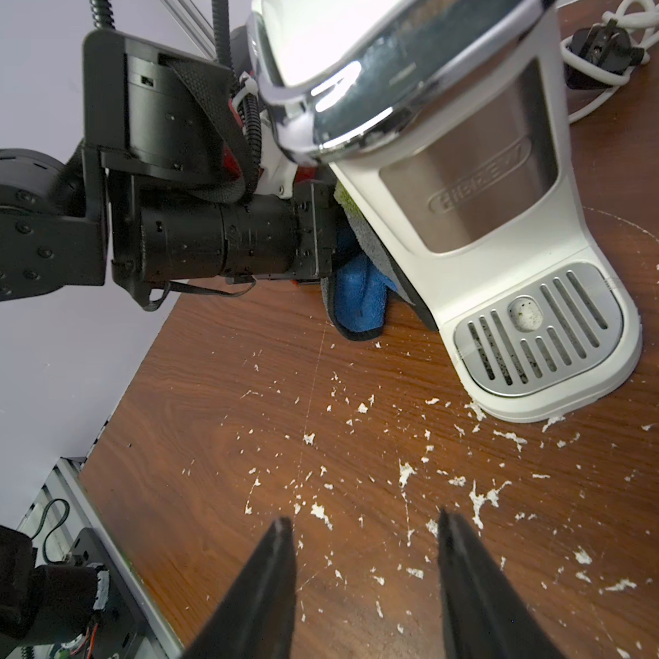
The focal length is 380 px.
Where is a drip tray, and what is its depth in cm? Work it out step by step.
Location: (544, 334)
Edges: (519, 290), (564, 379)
Apparent span = √((564 - 519)² + (379 - 290)²) = 100 px
Real span ≈ 6.2 cm
Depth = focal length · real span / apparent span = 380 · 6.2 / 100 = 23.6 cm
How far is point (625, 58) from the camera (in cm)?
31.0
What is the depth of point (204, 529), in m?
0.381
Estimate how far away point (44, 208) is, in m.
0.193
